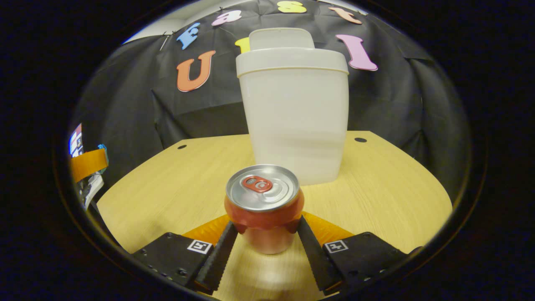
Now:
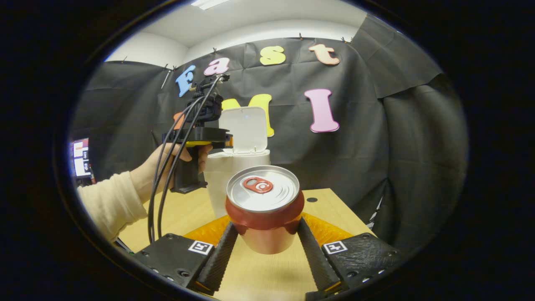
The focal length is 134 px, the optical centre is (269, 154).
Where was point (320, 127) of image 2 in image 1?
[359, 65]
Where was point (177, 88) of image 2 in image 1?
[179, 43]
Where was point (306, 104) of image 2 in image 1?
[340, 44]
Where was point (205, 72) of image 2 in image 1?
[213, 23]
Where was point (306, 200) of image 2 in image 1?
[356, 141]
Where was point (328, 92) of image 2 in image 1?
[360, 39]
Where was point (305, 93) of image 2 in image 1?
[336, 36]
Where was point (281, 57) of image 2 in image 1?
[301, 9]
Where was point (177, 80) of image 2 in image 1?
[178, 38]
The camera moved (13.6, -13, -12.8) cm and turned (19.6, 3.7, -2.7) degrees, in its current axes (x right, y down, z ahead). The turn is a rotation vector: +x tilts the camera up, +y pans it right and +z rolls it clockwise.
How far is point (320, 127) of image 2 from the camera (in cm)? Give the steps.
In image 1: (359, 65)
Lens distortion: too large to triangulate
Depth: about 65.6 cm
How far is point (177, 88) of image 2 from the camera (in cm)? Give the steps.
In image 1: (179, 43)
Lens distortion: too large to triangulate
Depth: about 82.1 cm
